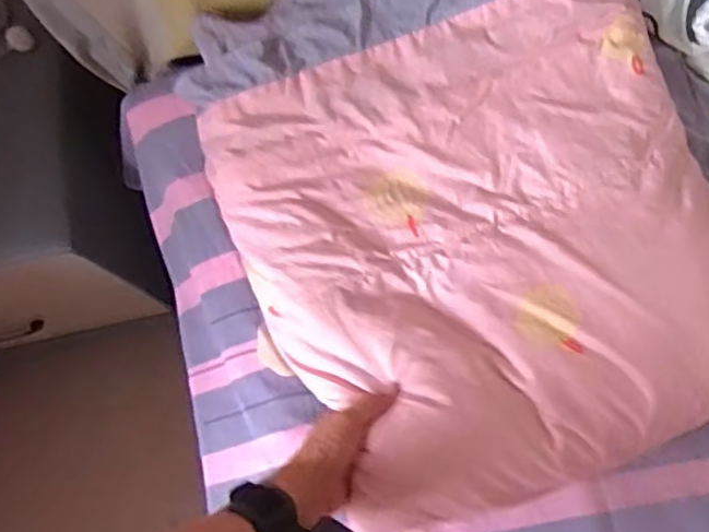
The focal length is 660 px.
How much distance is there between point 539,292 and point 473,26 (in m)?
0.28

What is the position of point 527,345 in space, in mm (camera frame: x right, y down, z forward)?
(155, 71, 567)

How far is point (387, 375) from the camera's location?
1.894 ft

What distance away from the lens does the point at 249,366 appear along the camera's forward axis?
2.326ft

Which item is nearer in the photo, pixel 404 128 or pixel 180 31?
pixel 404 128

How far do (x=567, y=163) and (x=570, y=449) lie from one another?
276mm

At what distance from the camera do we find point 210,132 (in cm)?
68.9

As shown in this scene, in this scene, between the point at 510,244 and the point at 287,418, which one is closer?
the point at 510,244

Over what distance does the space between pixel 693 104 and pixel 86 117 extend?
809 mm

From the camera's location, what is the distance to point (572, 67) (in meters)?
0.65

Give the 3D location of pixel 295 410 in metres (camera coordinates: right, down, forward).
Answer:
(-0.051, 0.140, 0.668)

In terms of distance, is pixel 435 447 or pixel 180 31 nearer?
pixel 435 447

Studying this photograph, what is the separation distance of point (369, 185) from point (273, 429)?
0.26 metres

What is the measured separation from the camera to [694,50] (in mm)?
694

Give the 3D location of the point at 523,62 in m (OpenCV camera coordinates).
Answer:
(0.175, -0.209, 0.653)

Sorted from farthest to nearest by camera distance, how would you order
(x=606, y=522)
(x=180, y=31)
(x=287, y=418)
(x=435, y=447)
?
(x=180, y=31) → (x=287, y=418) → (x=606, y=522) → (x=435, y=447)

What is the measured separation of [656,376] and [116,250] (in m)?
0.84

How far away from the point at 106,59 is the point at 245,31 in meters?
0.23

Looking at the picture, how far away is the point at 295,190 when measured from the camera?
648mm

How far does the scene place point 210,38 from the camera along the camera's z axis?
0.69 m

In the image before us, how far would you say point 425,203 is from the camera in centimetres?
63.8

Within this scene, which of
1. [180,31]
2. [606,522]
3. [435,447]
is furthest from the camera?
[180,31]

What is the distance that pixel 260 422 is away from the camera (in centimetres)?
69.4
